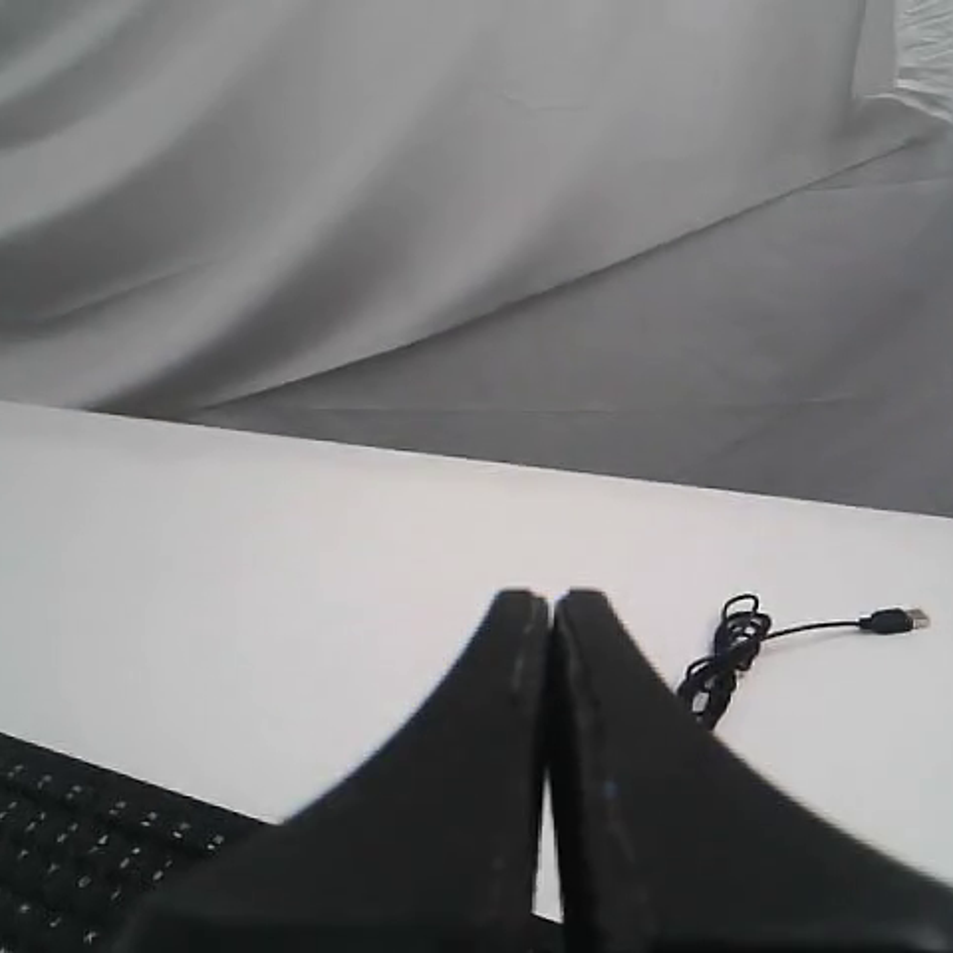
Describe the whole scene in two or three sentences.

A white tabletop holds a black keyboard at the lower left and a bundled black cable with a USB-style plug on the right. The dark jaws of a gripper reach up from the bottom of the view, with their tips close together. Behind the table hangs draped grey fabric.

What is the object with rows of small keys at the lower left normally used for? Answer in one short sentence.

It is used for typing text and commands into a computer.

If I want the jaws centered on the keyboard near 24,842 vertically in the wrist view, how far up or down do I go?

0.239 meters down

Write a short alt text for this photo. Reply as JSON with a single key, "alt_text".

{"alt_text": "Dark gripper jaws over a white table with a black keyboard and a bundled black cable, in front of grey draped fabric."}

